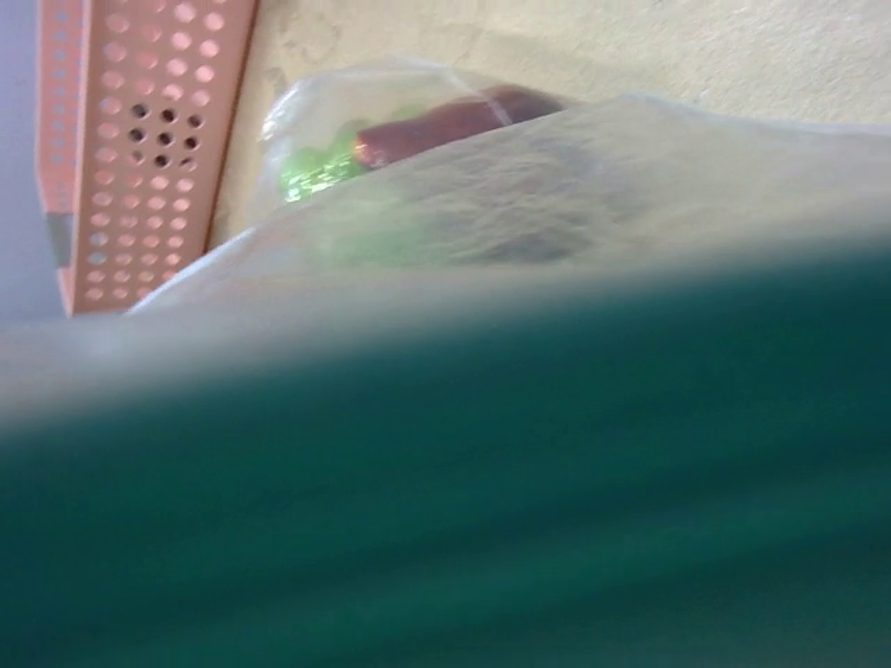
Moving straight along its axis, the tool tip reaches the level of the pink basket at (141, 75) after 22.5 centimetres.
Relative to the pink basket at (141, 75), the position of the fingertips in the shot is lower.
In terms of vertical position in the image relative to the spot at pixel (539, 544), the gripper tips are further up.
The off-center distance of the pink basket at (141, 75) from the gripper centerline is 17.5 centimetres left.
